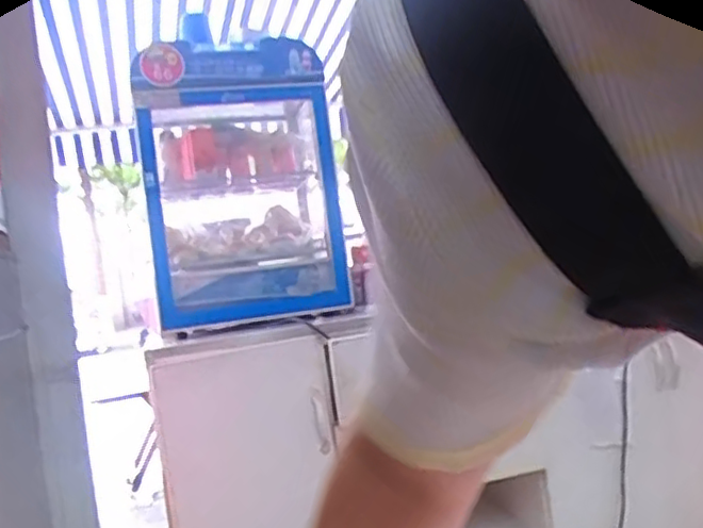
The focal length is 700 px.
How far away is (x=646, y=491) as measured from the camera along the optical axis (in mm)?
1668

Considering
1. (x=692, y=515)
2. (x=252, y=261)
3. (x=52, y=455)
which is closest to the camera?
(x=52, y=455)

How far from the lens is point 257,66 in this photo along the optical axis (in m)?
1.848

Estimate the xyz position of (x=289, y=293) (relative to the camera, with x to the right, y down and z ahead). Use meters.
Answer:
(-0.165, 0.077, 1.849)

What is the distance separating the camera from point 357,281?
1.896 metres

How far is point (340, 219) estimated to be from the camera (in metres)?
1.809

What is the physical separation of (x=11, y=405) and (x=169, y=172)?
1079 millimetres

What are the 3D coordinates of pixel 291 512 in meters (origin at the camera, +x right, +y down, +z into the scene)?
(-0.143, 0.593, 1.666)

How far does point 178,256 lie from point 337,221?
433 mm

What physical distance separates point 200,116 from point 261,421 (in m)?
0.944

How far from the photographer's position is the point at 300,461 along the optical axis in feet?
5.558

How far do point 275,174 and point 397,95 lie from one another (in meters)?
1.945

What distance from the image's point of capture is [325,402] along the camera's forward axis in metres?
1.565

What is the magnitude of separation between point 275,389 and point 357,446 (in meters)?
1.211

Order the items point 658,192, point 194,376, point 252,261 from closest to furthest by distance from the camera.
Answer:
point 658,192 → point 194,376 → point 252,261

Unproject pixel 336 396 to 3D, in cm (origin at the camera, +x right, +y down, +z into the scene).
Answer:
(-3.4, 28.8, 151.8)

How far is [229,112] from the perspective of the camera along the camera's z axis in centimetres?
214.1

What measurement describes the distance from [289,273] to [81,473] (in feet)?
3.161

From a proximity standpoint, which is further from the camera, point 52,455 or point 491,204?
point 52,455

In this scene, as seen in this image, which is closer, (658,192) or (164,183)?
(658,192)

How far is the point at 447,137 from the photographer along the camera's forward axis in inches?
8.50

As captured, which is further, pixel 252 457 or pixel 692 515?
pixel 692 515

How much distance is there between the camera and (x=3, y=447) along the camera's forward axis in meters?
0.870
